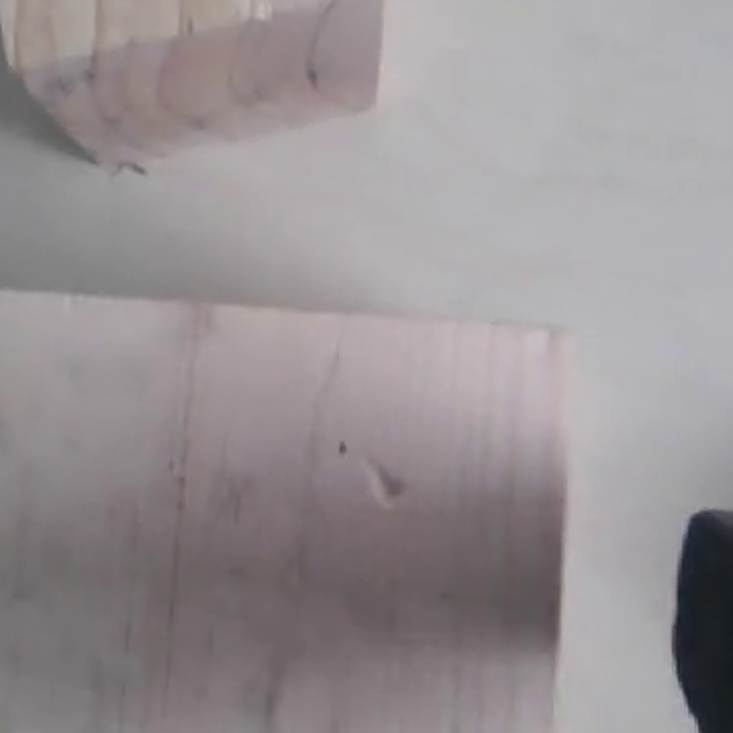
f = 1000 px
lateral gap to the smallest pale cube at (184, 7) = left by 1.4cm
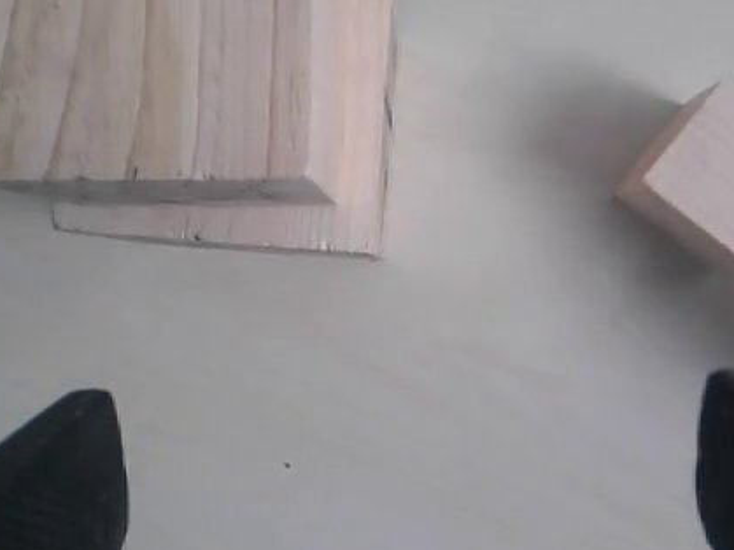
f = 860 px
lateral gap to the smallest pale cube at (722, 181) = right by 9.3cm
